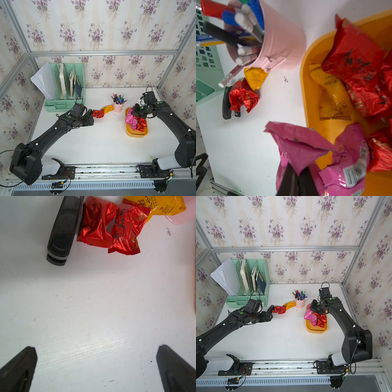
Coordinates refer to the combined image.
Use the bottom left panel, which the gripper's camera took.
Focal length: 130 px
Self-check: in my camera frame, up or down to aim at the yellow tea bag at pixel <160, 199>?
up
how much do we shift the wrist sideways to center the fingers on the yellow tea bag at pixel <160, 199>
10.6cm to the right
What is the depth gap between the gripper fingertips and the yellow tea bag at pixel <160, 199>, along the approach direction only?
18.9cm
